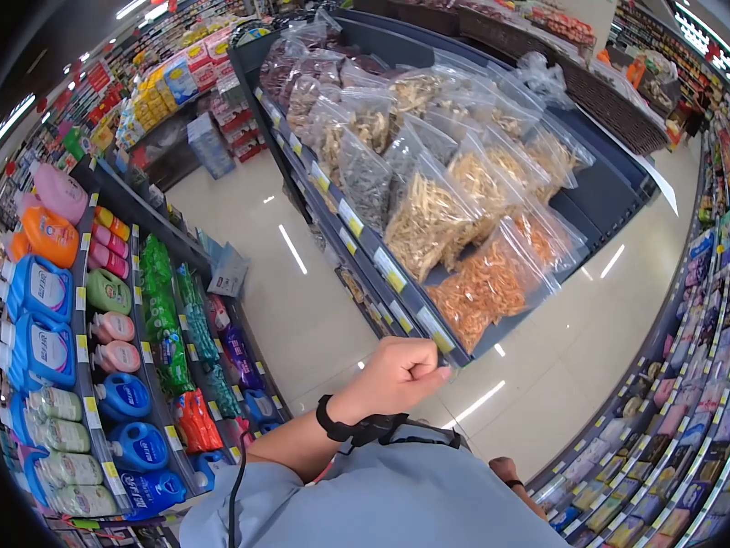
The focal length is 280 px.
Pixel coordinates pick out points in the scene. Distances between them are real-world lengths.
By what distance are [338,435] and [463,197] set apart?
1.236 ft

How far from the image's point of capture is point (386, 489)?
0.245 meters

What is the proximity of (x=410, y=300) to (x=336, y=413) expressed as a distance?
230 mm

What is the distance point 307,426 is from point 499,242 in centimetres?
38.1

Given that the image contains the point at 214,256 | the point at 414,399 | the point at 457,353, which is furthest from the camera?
the point at 214,256

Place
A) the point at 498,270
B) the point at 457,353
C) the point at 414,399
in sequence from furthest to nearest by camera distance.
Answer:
the point at 457,353, the point at 498,270, the point at 414,399

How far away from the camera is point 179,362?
2.922ft

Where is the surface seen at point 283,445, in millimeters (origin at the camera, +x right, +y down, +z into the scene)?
(-115, 234, 319)

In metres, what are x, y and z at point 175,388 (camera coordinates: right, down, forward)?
(-0.744, 0.450, 0.841)

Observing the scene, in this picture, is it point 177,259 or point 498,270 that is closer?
point 498,270

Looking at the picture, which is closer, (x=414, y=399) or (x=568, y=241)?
(x=414, y=399)

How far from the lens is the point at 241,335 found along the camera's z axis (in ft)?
5.195

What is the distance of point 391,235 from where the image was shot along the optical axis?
443 mm

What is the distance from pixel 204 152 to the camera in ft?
7.278

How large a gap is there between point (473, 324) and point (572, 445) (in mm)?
1706

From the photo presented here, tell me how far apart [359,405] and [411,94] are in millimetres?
503

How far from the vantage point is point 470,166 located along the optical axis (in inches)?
15.67

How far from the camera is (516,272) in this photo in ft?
1.231

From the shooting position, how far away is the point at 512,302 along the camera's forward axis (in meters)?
0.353

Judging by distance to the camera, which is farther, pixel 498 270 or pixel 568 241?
pixel 568 241

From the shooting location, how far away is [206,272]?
1.577m

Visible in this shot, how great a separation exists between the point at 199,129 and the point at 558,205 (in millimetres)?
2762

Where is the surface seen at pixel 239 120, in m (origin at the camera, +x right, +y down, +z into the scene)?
(-1.202, -1.409, 2.138)
